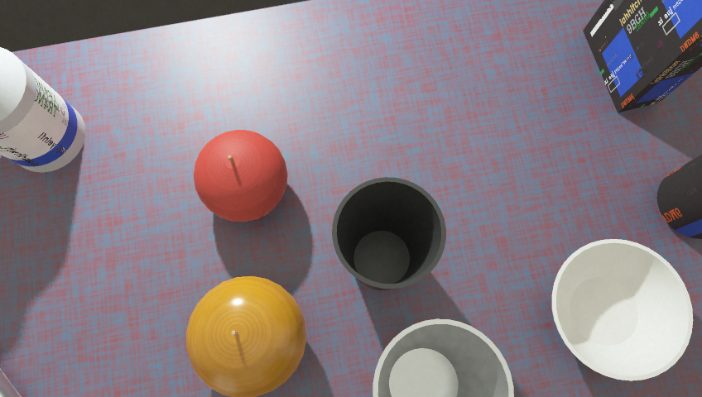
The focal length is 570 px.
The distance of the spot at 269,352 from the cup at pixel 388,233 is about 141 millimetres.
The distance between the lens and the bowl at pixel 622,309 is 438 millimetres.
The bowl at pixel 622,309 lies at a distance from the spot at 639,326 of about 17 millimetres.
